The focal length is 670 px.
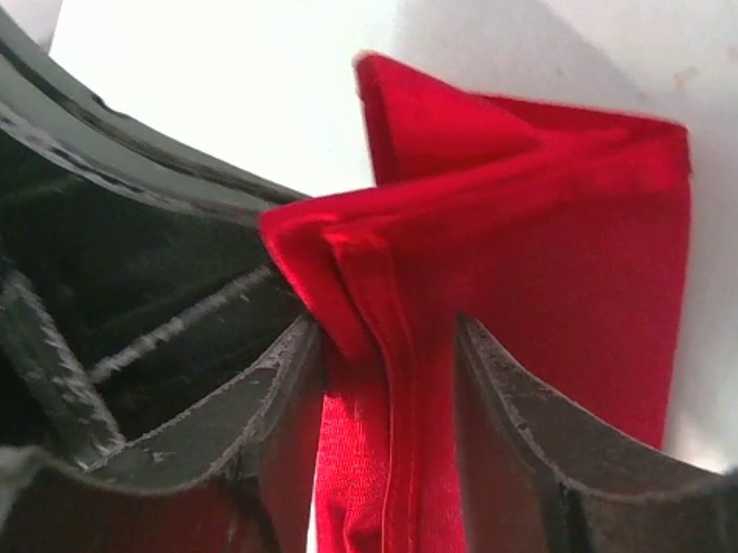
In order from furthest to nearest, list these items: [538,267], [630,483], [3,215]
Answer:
[538,267]
[3,215]
[630,483]

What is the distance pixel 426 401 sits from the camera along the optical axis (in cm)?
15.4

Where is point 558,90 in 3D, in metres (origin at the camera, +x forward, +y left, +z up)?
(0.158, -0.046, 0.045)

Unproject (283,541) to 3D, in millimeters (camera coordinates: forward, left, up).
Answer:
(92, 11, -36)

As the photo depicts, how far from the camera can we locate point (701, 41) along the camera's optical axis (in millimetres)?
133

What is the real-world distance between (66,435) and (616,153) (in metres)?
0.128

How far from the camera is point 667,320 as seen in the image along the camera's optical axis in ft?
0.457

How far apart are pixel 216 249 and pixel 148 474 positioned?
9.0 cm

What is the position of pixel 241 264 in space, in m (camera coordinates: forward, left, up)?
(0.154, 0.029, 0.003)

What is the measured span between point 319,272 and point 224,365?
42mm

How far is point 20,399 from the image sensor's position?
135 mm

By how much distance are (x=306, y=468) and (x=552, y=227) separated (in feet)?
0.235

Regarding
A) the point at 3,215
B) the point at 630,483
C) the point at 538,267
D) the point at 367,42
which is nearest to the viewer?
the point at 630,483

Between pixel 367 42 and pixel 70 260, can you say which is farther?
pixel 367 42

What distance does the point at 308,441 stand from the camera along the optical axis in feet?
0.385

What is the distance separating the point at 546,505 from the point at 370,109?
0.353ft

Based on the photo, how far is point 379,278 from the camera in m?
0.140

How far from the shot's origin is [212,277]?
15.3 centimetres

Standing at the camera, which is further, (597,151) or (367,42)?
(367,42)

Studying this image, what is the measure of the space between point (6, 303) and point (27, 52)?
0.054 meters

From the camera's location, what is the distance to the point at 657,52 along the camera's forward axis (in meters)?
0.140

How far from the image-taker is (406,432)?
0.507ft

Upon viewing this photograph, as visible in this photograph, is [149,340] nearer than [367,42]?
Yes
